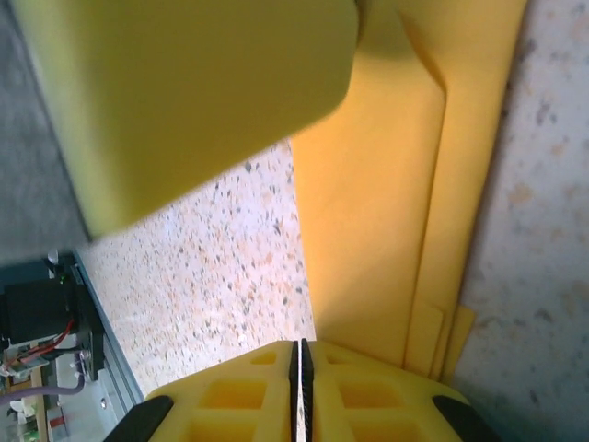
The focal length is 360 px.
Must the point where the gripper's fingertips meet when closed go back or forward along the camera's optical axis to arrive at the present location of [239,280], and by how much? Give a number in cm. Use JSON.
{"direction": "forward", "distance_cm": 3.8}

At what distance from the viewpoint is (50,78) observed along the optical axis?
0.031m

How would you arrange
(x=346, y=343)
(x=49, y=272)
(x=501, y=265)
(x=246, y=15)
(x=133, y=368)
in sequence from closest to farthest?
1. (x=246, y=15)
2. (x=501, y=265)
3. (x=346, y=343)
4. (x=133, y=368)
5. (x=49, y=272)

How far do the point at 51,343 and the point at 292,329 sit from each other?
1.270 feet

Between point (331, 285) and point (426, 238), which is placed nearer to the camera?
point (426, 238)

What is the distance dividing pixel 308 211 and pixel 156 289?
145 mm

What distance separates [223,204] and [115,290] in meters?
0.199

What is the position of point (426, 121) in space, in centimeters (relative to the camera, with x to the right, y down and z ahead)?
(2.4, -1.9, 6.5)

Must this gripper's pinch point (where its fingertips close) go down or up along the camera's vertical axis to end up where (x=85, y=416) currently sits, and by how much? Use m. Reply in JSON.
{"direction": "down", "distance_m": 0.219}

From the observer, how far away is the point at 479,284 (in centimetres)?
6.5

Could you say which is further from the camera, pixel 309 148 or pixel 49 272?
pixel 49 272

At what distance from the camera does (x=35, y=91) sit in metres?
0.032

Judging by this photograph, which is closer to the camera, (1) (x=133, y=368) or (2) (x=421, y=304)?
(2) (x=421, y=304)

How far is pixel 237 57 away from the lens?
0.039 metres

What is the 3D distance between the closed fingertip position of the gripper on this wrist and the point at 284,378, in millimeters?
25

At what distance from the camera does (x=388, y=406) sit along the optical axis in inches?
2.66

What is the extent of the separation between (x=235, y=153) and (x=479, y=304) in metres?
0.051

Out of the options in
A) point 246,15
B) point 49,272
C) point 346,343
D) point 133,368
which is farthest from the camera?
point 49,272

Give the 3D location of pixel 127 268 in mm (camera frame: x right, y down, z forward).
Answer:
(-117, 30, 249)

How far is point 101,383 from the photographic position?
35.0 centimetres

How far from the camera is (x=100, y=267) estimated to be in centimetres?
32.0

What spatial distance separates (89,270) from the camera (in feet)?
1.187

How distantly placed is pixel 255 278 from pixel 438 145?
7.7cm

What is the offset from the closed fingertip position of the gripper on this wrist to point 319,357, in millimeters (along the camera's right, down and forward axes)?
(4, -6, -15)

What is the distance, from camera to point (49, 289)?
0.379 m

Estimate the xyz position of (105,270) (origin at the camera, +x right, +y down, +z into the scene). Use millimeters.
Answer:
(-162, 39, 304)
